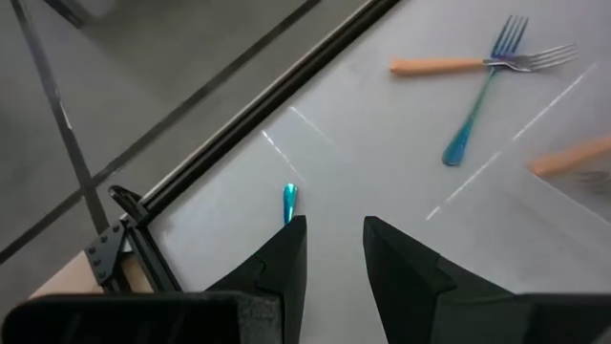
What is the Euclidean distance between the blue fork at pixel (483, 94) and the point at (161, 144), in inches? It's about 63.1 in.
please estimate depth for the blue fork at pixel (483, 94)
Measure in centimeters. Somewhere near 36.4 cm.
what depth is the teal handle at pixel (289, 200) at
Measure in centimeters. I'd say 37.2 cm.
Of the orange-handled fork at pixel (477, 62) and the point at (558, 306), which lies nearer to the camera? The point at (558, 306) is closer to the camera.
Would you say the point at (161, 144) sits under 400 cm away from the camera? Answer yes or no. yes
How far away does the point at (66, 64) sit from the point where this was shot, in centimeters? 215.3 cm.
